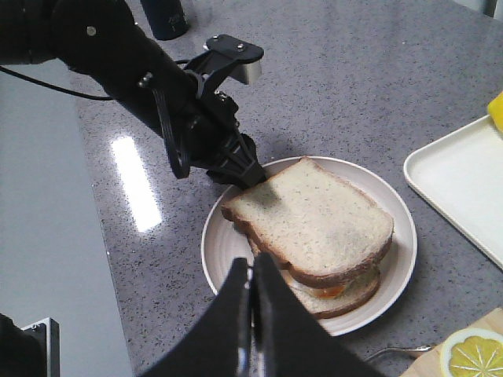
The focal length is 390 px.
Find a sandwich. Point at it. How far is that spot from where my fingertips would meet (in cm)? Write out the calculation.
Where the fingertips would meet: at (259, 285), depth ≈ 11.7 cm
Sandwich: at (327, 233), depth ≈ 32.6 cm
Forward = object depth − fingertip depth = 32.6 − 11.7 = 20.9 cm
Right of the fingertips ≈ 6.3 cm
Down from the fingertips ≈ 1.4 cm
Straight-line distance = √(forward² + right² + down²) = √(20.9² + 6.3² + 1.4²) = 21.9 cm
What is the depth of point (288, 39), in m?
0.668
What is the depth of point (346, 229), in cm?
32.6
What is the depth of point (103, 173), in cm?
51.4
